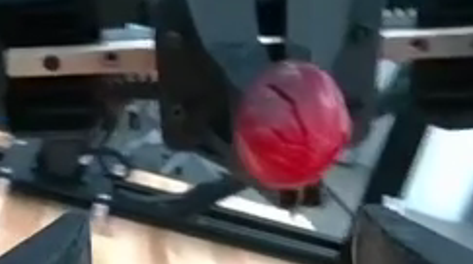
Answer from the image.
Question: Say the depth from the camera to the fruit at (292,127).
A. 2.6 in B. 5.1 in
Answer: B

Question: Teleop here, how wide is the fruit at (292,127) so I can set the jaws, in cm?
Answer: 2.4 cm

